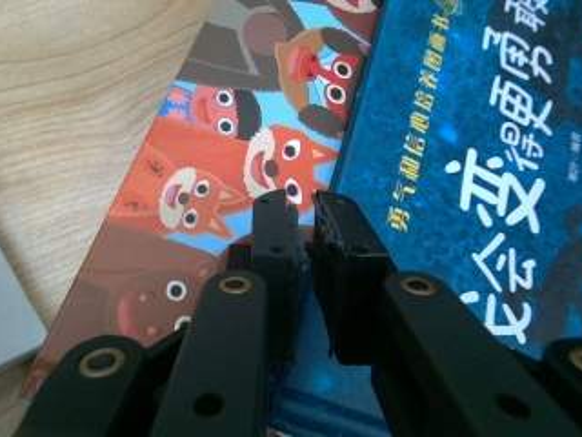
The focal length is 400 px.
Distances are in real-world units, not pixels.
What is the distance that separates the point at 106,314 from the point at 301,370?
0.051 m

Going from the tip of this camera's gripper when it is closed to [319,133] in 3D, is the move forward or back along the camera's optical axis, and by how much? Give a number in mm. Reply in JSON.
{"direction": "forward", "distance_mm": 21}

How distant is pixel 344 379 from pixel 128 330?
0.183 ft

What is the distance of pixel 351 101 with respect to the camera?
141 millimetres

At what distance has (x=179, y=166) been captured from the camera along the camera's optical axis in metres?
0.113

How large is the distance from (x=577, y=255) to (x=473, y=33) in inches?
3.64

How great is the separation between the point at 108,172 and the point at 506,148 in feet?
0.465

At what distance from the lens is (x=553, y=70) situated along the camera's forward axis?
0.565ft

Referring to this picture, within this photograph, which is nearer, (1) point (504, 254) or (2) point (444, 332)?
(2) point (444, 332)

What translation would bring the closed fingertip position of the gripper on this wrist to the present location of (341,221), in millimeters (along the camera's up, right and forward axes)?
(1, 10, -23)

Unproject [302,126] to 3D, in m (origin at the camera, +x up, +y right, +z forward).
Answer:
(0.030, 0.004, 0.132)

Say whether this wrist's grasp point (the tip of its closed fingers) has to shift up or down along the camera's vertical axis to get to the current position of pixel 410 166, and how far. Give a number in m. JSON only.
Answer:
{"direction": "up", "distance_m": 0.019}

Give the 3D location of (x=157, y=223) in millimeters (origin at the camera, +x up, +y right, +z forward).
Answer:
(-1, -37, 107)

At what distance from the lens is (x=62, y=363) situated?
0.055 m

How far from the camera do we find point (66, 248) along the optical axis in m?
0.116

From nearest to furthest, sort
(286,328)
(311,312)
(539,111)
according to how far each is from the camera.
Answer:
(286,328) → (311,312) → (539,111)

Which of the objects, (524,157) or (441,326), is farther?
(524,157)

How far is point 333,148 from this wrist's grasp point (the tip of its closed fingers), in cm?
3.6

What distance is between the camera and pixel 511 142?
153 mm

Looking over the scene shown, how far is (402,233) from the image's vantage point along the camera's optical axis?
11.1 cm

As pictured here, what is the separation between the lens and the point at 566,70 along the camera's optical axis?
17.5cm

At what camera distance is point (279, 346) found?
0.263 ft

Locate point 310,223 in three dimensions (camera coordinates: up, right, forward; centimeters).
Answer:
(-0.1, 0.5, 11.2)

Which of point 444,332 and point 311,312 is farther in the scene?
point 311,312

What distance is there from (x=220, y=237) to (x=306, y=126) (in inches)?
1.89

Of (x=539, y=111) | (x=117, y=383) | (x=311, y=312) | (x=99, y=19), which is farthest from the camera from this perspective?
(x=539, y=111)

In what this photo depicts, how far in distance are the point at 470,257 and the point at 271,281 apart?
70 mm
